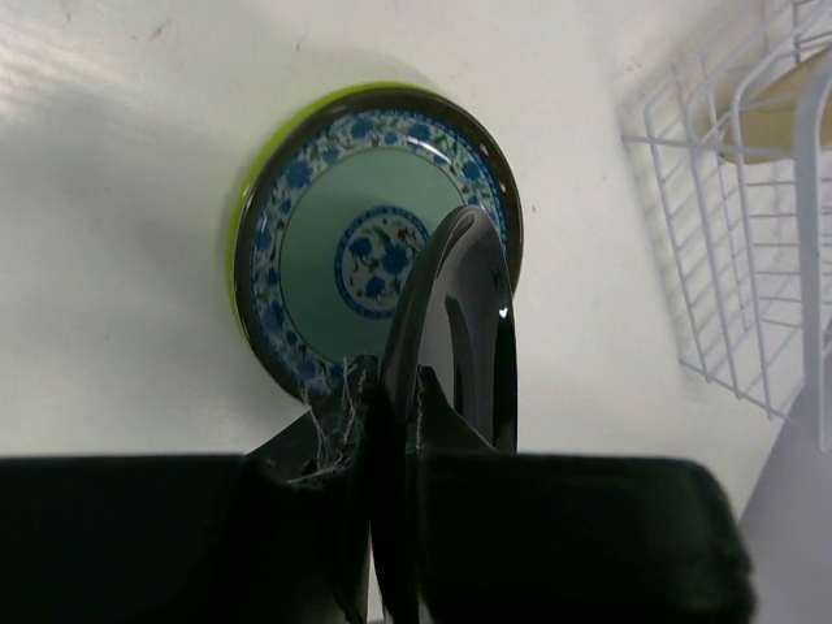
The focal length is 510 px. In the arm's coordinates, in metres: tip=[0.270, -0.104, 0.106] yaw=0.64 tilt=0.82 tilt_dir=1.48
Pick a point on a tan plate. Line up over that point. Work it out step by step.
Tan plate: pixel (767, 120)
Where the gripper would land: (283, 305)
Offset right in the image ≈ 0.301 m
Offset up in the image ≈ 0.084 m
Image right, in the arm's axes = (cos(yaw), sin(yaw)) = (cos(0.64), sin(0.64)) = (0.802, 0.597)
Image up, in the arm's axes = (-sin(yaw), cos(yaw)) = (-0.597, 0.802)
Move = offset right × image right + offset up × image up = 0.301 × (0.802, 0.597) + 0.084 × (-0.597, 0.802) = (0.191, 0.247) m
New position = tip + move = (0.270, -0.104) + (0.191, 0.247) = (0.461, 0.143) m
Distance to move = √(0.191² + 0.247²) = 0.312 m
Lined up before moving (within 0.02 m)? 0.312 ≥ 0.02, so no
